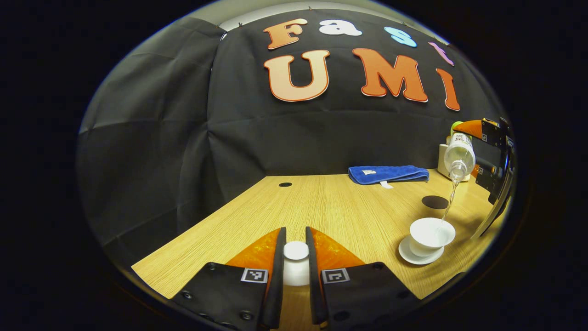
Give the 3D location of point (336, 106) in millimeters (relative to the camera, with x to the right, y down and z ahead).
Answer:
(175, -295, 548)

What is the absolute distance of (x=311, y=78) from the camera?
0.517 m

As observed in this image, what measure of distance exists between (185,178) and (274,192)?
14.99 inches

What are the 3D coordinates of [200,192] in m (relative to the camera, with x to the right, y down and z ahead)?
(-0.425, 0.123, 0.561)

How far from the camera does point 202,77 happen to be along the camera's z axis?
47.7 centimetres

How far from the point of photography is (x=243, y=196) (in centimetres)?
48.8

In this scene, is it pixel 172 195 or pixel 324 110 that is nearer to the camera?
pixel 172 195

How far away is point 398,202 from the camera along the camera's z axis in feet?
1.109

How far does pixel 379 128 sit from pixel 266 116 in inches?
19.86

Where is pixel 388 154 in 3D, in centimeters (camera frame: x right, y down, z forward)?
(43.3, -7.5, 57.5)

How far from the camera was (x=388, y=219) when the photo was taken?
27.2cm

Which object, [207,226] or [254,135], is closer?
[207,226]

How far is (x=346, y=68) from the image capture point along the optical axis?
1.534ft

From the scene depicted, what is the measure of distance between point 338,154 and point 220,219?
0.539 meters

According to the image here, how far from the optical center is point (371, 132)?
1.839 feet

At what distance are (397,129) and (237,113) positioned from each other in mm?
737

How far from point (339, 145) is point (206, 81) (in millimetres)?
747

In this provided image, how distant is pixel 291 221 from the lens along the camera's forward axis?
0.326m

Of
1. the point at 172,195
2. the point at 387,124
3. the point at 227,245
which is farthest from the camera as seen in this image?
the point at 387,124

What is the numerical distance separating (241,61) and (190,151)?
0.547 m

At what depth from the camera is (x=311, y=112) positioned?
1.886 feet

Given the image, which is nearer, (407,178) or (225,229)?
(225,229)

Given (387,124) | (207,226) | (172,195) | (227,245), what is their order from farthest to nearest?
(387,124) > (172,195) > (207,226) > (227,245)
